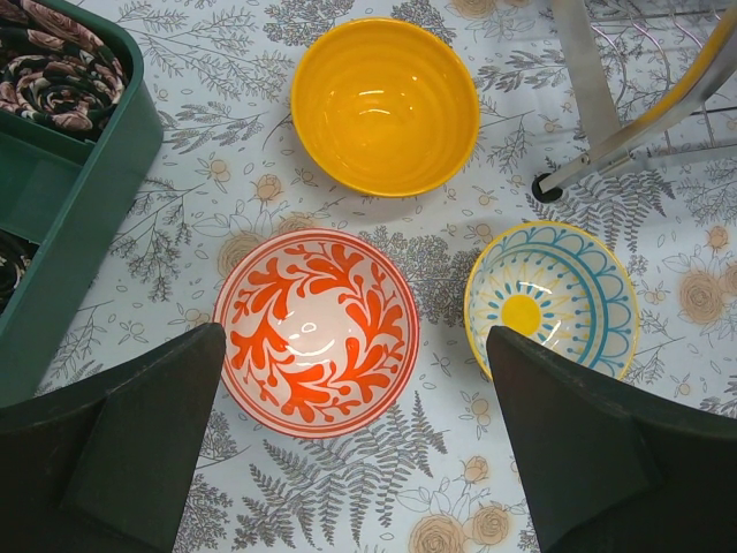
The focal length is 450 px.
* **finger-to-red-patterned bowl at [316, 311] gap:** 146 millimeters
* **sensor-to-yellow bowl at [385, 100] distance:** 331 millimeters
